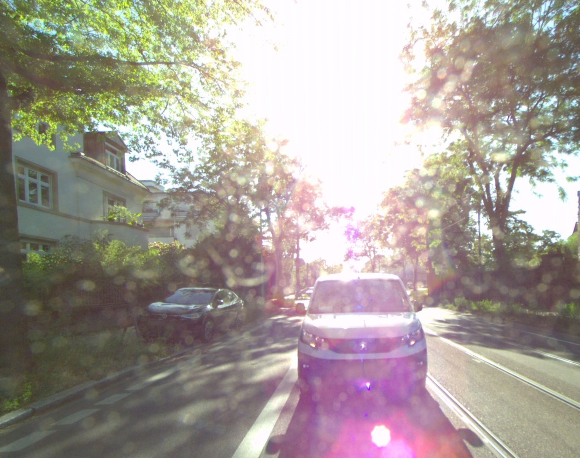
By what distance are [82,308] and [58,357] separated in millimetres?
7482

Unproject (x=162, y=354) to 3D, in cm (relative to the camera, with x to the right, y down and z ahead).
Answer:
(-271, 277, 802)

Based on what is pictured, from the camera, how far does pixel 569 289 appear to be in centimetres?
1364

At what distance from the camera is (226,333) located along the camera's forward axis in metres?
13.5

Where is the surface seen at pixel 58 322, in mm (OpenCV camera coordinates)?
(-6371, 2731, 11106)

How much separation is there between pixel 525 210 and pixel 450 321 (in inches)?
1310

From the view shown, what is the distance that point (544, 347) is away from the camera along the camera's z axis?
7.65m

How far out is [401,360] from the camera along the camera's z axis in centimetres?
396

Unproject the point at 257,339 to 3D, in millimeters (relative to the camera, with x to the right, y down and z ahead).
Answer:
(-995, 3656, 11659)

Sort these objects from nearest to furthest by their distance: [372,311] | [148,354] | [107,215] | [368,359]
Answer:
[368,359] < [372,311] < [148,354] < [107,215]

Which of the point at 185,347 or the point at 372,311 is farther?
the point at 185,347

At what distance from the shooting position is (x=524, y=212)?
1549 inches

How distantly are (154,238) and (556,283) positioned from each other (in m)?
37.8

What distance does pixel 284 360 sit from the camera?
7.85 metres

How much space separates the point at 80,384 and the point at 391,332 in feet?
17.4

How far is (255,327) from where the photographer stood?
15.4 meters

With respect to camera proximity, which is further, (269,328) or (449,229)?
(449,229)

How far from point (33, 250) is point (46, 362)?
13915 mm

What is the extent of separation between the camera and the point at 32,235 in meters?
17.7

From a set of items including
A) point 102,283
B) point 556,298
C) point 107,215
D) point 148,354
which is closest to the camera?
point 148,354

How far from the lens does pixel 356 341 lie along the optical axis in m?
4.15

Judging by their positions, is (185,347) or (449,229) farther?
(449,229)

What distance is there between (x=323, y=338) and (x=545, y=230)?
82490 mm
